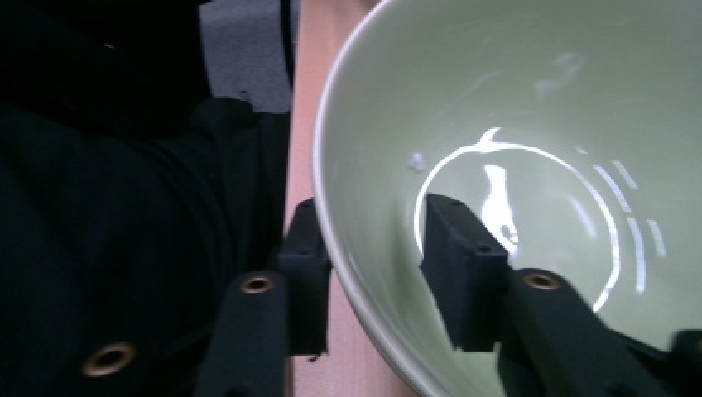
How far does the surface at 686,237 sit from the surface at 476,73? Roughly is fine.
Approx. 99 mm.

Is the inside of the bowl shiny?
Yes, the inside of the bowl is shiny and reflects light.

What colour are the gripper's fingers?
The gripper's fingers are black.

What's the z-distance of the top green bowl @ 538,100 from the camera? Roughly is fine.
Approx. 162 mm.

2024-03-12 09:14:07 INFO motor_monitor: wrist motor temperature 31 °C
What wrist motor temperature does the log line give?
The log line gives a wrist motor temperature of 31 °C.

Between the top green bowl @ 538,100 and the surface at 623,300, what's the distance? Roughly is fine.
Approx. 90 mm.

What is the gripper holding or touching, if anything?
Its fingers are around a bowl's rim

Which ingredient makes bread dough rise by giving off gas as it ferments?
Yeast

